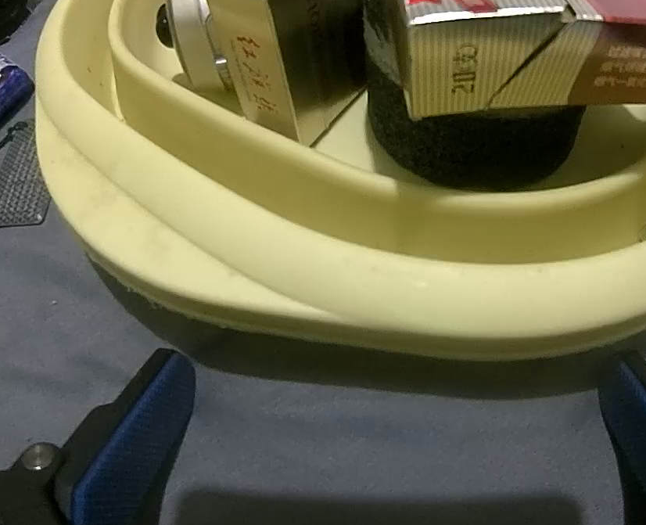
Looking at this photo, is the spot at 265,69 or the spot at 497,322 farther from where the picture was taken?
spot at 265,69
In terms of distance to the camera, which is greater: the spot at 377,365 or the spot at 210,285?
spot at 377,365
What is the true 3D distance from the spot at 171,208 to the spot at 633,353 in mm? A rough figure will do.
104
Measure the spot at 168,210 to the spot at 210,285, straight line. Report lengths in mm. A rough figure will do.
17
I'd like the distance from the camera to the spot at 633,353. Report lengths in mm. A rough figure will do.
93
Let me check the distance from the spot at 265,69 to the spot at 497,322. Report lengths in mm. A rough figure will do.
81
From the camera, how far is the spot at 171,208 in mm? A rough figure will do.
89
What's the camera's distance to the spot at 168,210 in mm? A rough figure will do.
89
